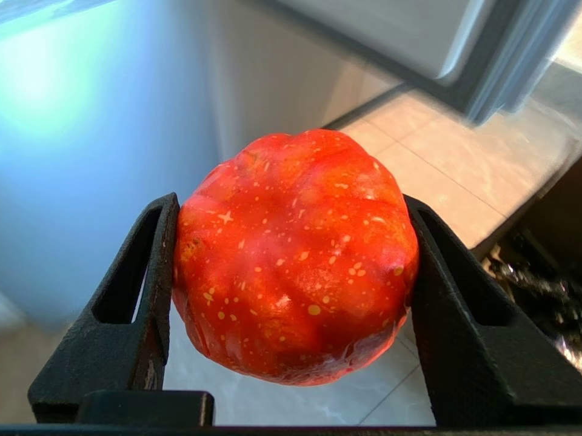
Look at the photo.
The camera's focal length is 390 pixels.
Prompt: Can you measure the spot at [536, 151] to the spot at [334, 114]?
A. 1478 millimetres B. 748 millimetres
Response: B

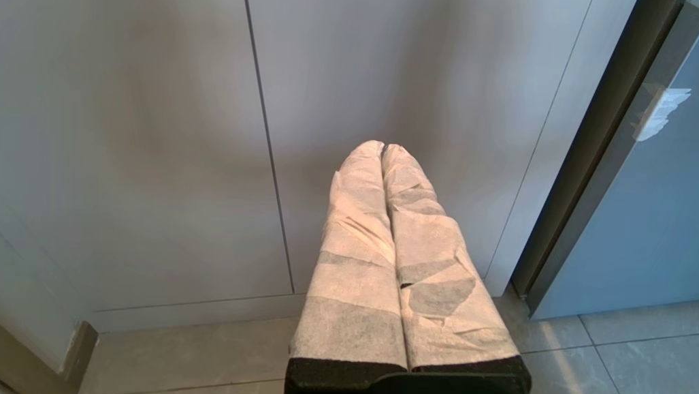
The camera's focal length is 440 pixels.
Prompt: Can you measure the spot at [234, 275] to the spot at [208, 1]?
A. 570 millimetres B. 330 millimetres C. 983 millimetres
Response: A

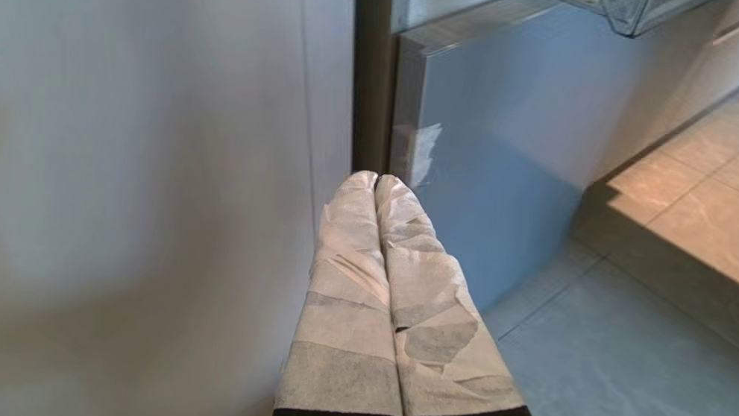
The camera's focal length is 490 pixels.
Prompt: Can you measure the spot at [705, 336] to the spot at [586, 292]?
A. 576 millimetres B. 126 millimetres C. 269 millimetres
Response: C

